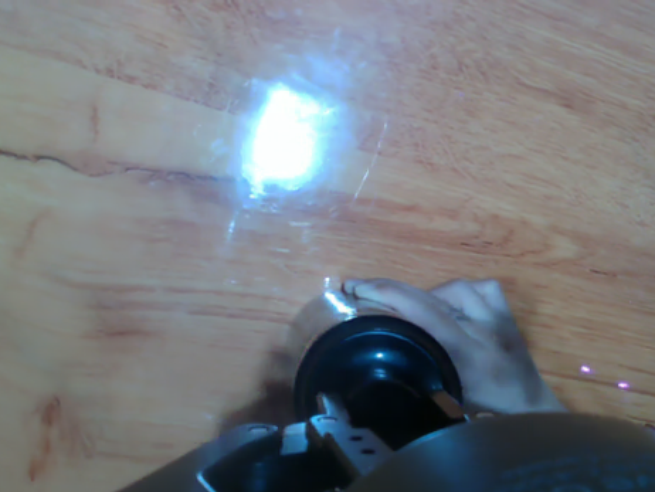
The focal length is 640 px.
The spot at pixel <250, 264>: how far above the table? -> Approximately 0mm
